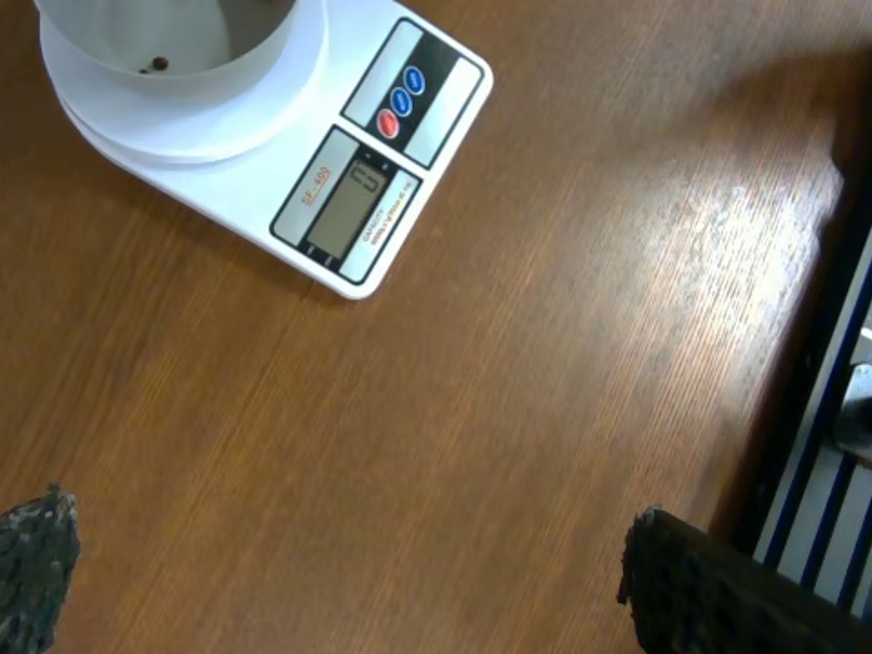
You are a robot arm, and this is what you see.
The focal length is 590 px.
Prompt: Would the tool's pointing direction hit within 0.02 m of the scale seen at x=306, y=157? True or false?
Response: False

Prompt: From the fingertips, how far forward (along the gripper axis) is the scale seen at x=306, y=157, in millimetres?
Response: 240

